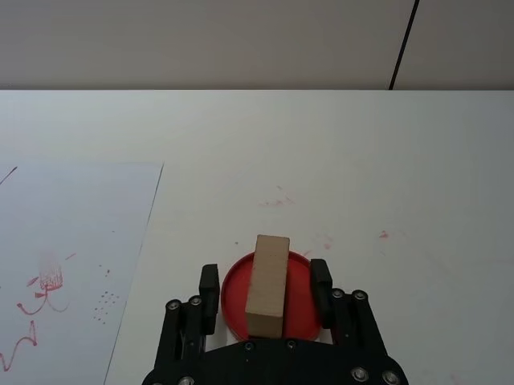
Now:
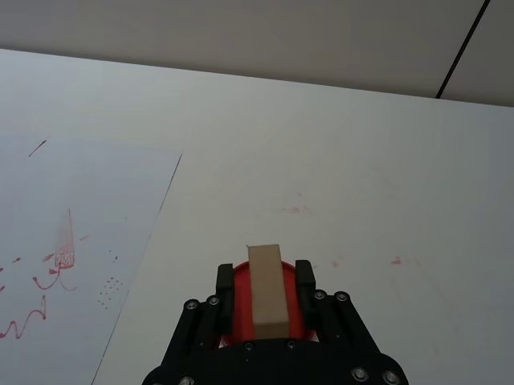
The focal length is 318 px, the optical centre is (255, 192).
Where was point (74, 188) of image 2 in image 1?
[52, 210]
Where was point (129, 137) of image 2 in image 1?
[104, 156]
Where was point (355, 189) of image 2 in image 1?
[333, 177]
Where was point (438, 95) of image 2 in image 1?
[390, 87]
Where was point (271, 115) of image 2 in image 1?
[243, 121]
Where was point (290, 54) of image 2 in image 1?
[252, 65]
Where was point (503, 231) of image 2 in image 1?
[470, 196]
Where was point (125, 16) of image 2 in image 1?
[87, 42]
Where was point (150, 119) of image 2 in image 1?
[123, 137]
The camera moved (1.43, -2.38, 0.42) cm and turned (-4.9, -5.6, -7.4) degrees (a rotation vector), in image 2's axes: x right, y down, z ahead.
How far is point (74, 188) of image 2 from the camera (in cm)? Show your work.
Same point in image 1: (52, 210)
Lens distortion: small
Corrected for the turn = (52, 210) rotated by (4.9, 5.6, 7.4) degrees = (94, 160)
Disparity in y = 160 - 188 = -28 px
Pixels from centre = 160 - 192 = -32 px
Depth = (focal length · move down - pixels from centre · move ahead) / disparity = (318 · (-2.38) - (-32) · 0.42) / (-28) = (-756.84 - (-13.44)) / (-28) = -743.4 / (-28) = 26.6 cm
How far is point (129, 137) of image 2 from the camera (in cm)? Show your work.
Same point in image 1: (104, 156)
Lens distortion: small
Corrected for the turn = (104, 156) rotated by (4.9, 5.6, 7.4) degrees = (146, 113)
Disparity in y = 113 - 137 = -24 px
Pixels from centre = 113 - 192 = -79 px
Depth = (focal length · move down - pixels from centre · move ahead) / disparity = (318 · (-2.38) - (-79) · 0.42) / (-24) = (-756.84 - (-33.18)) / (-24) = -723.66 / (-24) = 30.2 cm
